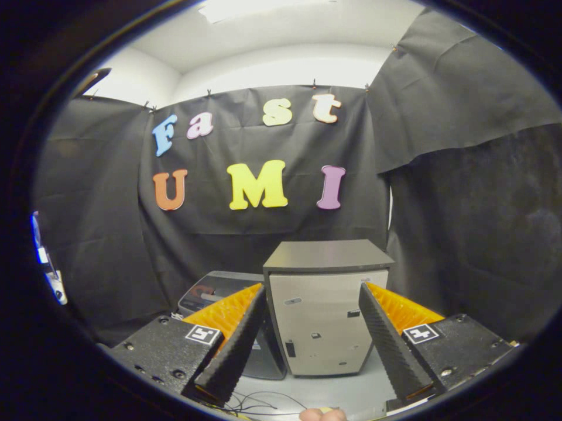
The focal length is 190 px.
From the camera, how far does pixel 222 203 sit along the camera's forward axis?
66.4cm

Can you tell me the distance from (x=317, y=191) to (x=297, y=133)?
24.9 cm

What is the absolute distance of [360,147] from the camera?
60.3 centimetres

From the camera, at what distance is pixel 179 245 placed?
27.83 inches

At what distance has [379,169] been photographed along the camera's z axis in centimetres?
59.5

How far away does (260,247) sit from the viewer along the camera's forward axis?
0.67 metres

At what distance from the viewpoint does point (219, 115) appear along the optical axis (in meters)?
0.62

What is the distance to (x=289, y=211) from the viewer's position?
643 millimetres

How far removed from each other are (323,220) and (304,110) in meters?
0.47

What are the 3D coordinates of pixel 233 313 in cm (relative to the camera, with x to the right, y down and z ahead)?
(-3.3, 7.2, 9.7)

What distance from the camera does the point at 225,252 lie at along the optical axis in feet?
2.26

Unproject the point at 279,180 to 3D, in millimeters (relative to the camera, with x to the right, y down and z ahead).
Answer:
(-7, -113, 626)

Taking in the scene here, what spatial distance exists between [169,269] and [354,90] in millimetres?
1196

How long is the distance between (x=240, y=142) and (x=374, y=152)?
489 millimetres
